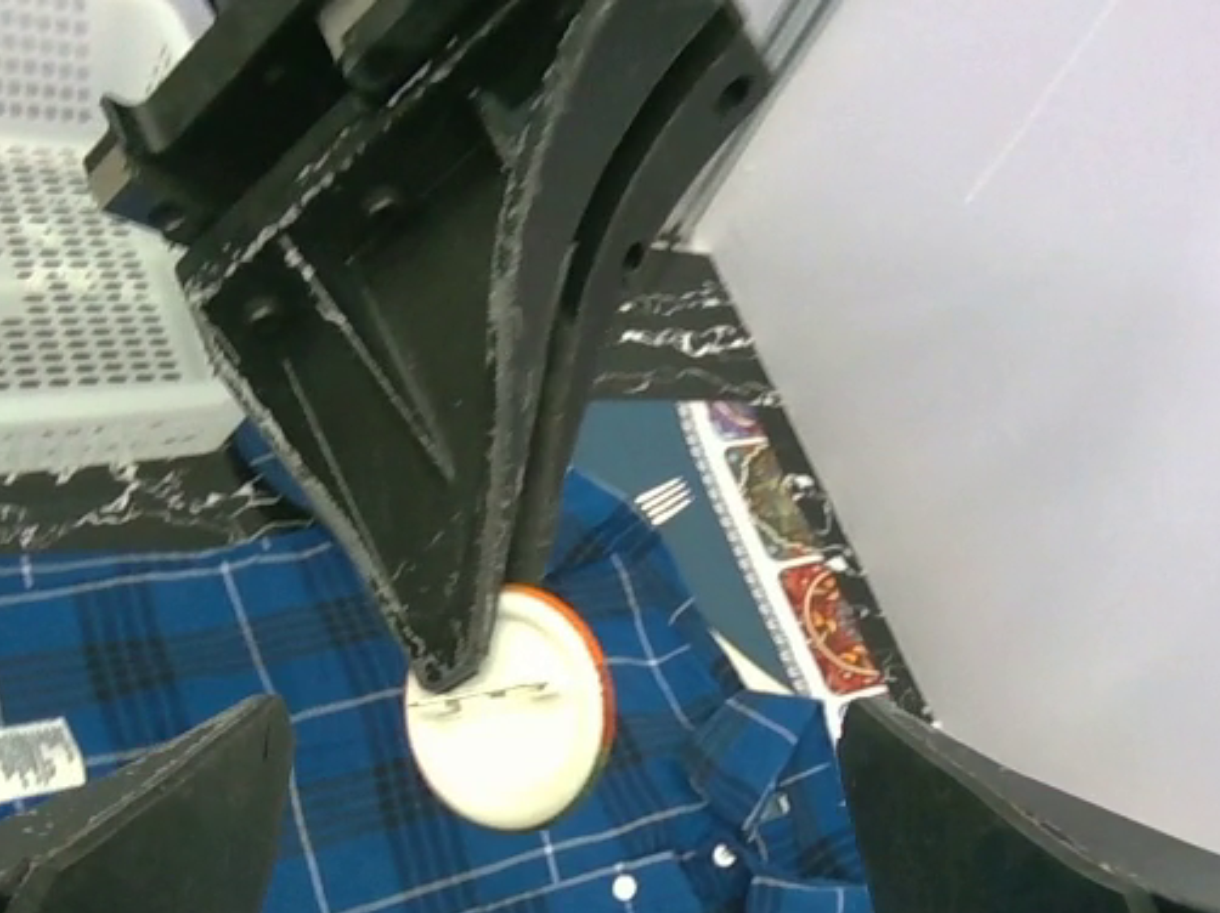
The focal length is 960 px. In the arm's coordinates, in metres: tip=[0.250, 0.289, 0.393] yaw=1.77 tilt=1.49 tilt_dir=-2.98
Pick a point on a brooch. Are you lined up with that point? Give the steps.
Brooch: at (509, 705)
Spot straight below the gripper: (516, 762)
Gap right in the picture ≈ -0.002 m
Gap up in the picture ≈ 0.010 m
Picture right, in the arm's axes = (cos(yaw), sin(yaw)) = (cos(1.77), sin(1.77)) = (-0.198, 0.980)
Picture up, in the arm's axes = (-sin(yaw), cos(yaw)) = (-0.980, -0.198)
Move = gap right × picture right + gap up × picture up = -0.002 × (-0.198, 0.980) + 0.010 × (-0.980, -0.198) = (-0.009, -0.004) m
Target = tip + move = (0.250, 0.289) + (-0.009, -0.004) = (0.241, 0.285) m
Length of the move = √((-0.009)² + (-0.004)²) = 0.010 m
Lined up (within 0.02 m)? 0.010 < 0.02, so yes
